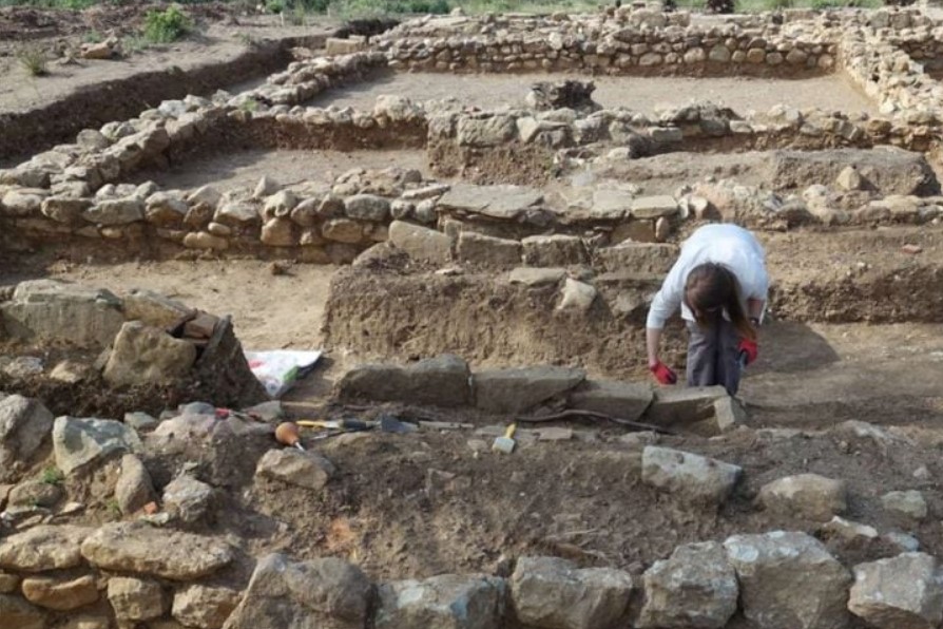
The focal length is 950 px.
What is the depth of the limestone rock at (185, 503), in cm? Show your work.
Edge pixels: (161, 499), (216, 499)
Real size ≈ 18.7 cm
Size in pixels = 216 - 161 = 55 px
Depth = focal length * real size / size in pixels = 950 * 18.7 / 55 = 323.0 cm
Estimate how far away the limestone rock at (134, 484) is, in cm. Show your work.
Edge pixels: (132, 453), (132, 514)
Real size ≈ 21.3 cm
Size in pixels = 514 - 453 = 61 px
Depth = focal length * real size / size in pixels = 950 * 21.3 / 61 = 331.7 cm
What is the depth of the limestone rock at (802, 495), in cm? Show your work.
Edge pixels: (759, 489), (847, 508)
Real size ≈ 31.3 cm
Size in pixels = sqrt((847 - 759)^2 + (508 - 489)^2) = 90 px
Depth = focal length * real size / size in pixels = 950 * 31.3 / 90 = 330.4 cm
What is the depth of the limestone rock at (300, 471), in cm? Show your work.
Edge pixels: (259, 458), (333, 476)
Real size ≈ 27.2 cm
Size in pixels = sqrt((333 - 259)^2 + (476 - 458)^2) = 76 px
Depth = focal length * real size / size in pixels = 950 * 27.2 / 76 = 340.0 cm
